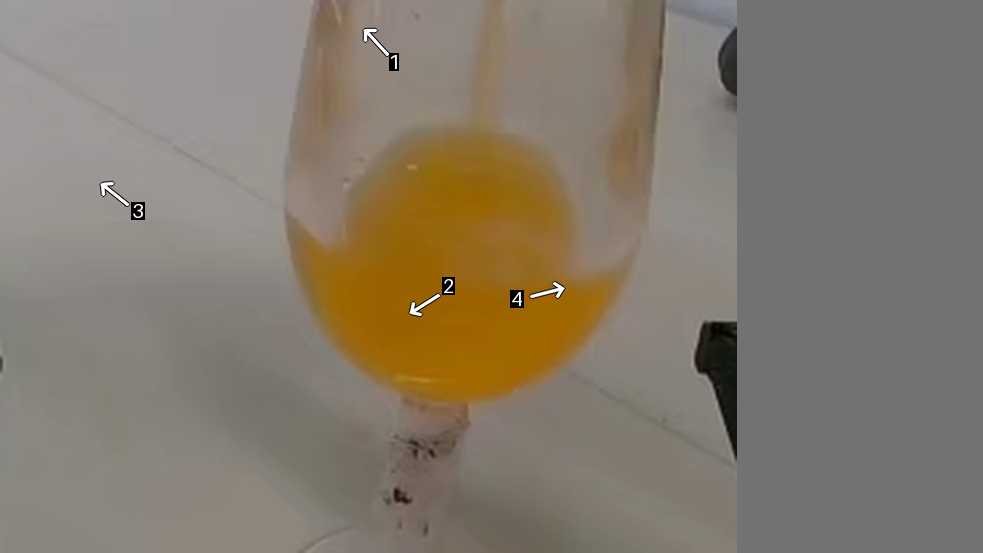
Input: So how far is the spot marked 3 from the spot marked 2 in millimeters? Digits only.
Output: 316
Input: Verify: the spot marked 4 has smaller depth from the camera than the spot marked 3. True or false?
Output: true
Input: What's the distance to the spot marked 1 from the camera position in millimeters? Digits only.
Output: 173
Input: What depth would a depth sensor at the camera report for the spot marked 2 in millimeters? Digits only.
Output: 187
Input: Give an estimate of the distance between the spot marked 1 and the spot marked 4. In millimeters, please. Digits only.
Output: 57
